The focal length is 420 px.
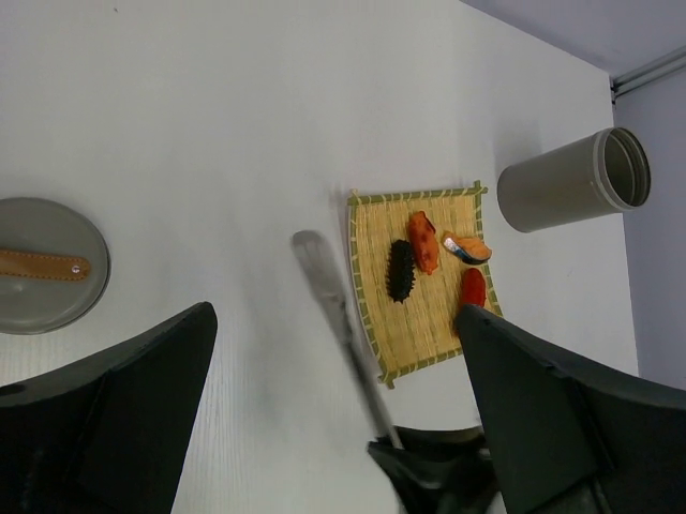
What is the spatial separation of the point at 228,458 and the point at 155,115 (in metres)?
0.332

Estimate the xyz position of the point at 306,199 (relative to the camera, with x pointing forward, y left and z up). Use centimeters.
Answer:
(45.8, 4.2, 6.7)

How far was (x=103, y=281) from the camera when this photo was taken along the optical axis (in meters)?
0.348

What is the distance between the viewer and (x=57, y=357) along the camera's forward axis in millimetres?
335

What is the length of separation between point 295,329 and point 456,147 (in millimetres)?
341

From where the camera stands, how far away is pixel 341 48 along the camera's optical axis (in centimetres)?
50.8

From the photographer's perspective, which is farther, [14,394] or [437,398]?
[437,398]

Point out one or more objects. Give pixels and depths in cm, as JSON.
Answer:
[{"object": "square mat", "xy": [429, 321], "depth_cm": 51.3}, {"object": "round grey lid", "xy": [48, 229], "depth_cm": 33.0}]

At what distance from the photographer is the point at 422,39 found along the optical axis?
1.894 ft

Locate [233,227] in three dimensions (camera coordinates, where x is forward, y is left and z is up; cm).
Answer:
(41.6, 11.1, 3.3)

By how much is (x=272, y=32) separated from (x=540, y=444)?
49.5 cm

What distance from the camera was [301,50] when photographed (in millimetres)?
481

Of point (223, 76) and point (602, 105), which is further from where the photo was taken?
point (602, 105)

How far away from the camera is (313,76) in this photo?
484mm

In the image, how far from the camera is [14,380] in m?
0.320

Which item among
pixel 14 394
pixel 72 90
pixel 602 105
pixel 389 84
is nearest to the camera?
pixel 14 394

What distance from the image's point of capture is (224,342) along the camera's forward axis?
0.398m

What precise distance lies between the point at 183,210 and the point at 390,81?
315 millimetres
